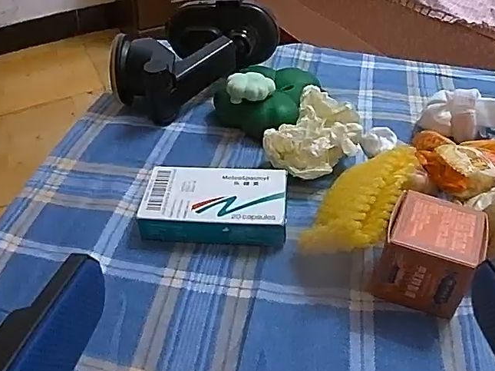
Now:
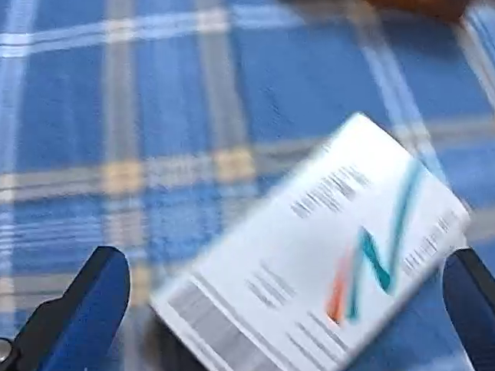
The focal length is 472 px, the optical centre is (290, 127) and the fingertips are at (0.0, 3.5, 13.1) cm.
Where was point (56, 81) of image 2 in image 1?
[118, 299]
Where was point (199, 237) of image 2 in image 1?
out of view
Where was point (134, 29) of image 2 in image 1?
[183, 280]
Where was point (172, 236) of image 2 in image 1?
out of view
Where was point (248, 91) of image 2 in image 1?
[246, 348]
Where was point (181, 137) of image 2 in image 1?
[187, 366]
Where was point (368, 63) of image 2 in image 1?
[349, 344]
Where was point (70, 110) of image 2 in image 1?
[120, 322]
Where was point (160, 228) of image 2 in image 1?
out of view
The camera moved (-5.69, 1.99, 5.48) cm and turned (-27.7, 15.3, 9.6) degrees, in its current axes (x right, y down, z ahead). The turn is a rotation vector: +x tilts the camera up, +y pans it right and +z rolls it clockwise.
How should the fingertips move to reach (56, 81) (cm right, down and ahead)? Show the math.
Same point in image 1: (118, 299)
Lens distortion: large, but it mostly cancels out here
With the camera's turn undone = (118, 299) rotated by (27.7, -15.3, -9.6) degrees = (-10, 109)
Parallax in x = -10 - 56 = -66 px
Pixels from centre = -10 - 290 = -300 px
Depth = (focal length * move right - pixels from centre * move ahead) / parallax = (472 * (-5.69) - (-300) * 5.48) / (-66) = (-2685.68 - (-1644)) / (-66) = -1041.68 / (-66) = 15.8 cm
Right of the camera ≈ -8.6 cm
Down from the camera ≈ -1.7 cm
Offset = (right, down, depth) - fingertips = (-8.6, -1.7, 15.8) - (0.0, 3.5, 13.1) = (-8.6, -5.2, 2.7) cm
If I closed now, would that point be between the fingertips? no
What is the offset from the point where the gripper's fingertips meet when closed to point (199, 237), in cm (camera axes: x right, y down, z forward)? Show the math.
Same point in image 1: out of view, so can't triangulate
Depth by eye ≈ 14.5 cm
Right of the camera ≈ -2.9 cm
Down from the camera ≈ 3.5 cm
Offset = (right, down, depth) - fingertips = (-2.9, 3.5, 14.5) - (0.0, 3.5, 13.1) = (-2.9, 0.0, 1.4) cm
If I closed now, would that point be between the fingertips? maybe
